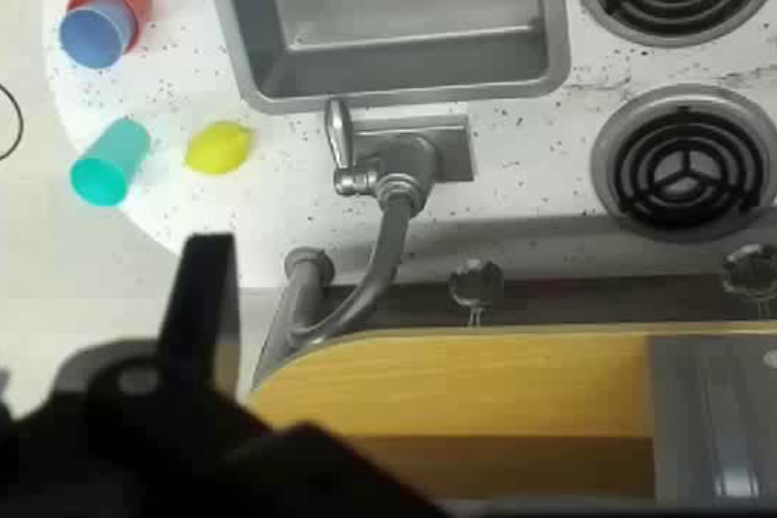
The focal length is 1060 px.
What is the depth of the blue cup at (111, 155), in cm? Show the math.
Actual size ≈ 7.5 cm
Edge pixels: (88, 202), (129, 119)
Size in the image = √((129 - 88)² + (202 - 119)²) = 93 px
Depth = focal length · actual size / size in the image = 1060 · 7.5 / 93 = 85.5 cm
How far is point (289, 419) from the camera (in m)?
0.634
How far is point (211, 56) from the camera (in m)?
0.805
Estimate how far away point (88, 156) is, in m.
0.802
